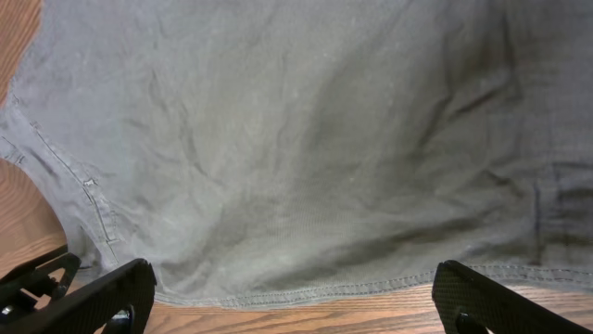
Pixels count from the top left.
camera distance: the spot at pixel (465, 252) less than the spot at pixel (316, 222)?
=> Yes
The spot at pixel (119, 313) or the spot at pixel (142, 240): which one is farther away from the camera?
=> The spot at pixel (142, 240)
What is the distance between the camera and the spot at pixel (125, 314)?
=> 8.1 cm
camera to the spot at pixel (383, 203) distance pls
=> 19.2 cm
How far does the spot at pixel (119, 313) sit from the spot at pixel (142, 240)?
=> 24.4 cm
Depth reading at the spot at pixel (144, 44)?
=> 21.9 cm
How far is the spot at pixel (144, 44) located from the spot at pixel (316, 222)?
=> 18.1 cm
